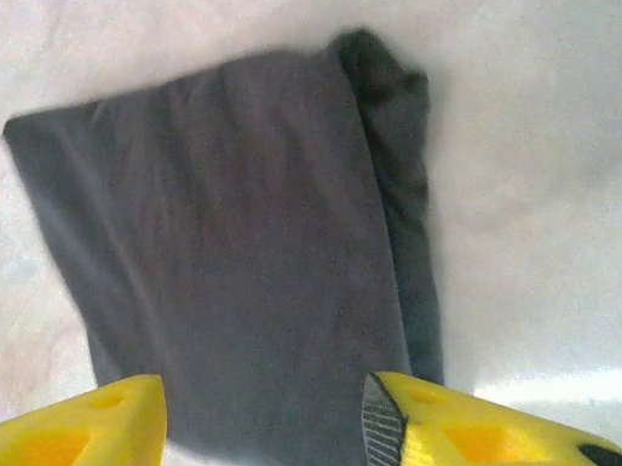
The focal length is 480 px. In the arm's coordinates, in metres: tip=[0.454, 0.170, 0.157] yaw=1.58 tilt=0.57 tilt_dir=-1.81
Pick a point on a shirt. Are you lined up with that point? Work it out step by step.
Shirt: at (238, 266)
Going straight down, the gripper lands at: (437, 207)
Gap right in the picture: about -0.081 m
Gap up in the picture: about -0.032 m
Picture right, in the arm's axes = (cos(yaw), sin(yaw)) = (cos(1.58), sin(1.58)) = (-0.009, 1.000)
Picture up, in the arm's axes = (-sin(yaw), cos(yaw)) = (-1.000, -0.009)
Move = gap right * picture right + gap up * picture up = -0.081 * (-0.009, 1.000) + (-0.032) * (-1.000, -0.009) = (0.033, -0.081) m
Goal = tip + move = (0.454, 0.170) + (0.033, -0.081) = (0.487, 0.089) m
Length of the move = sqrt(0.033^2 + (-0.081)^2) = 0.087 m
Lined up (within 0.02 m)? 0.087 >= 0.02, so no
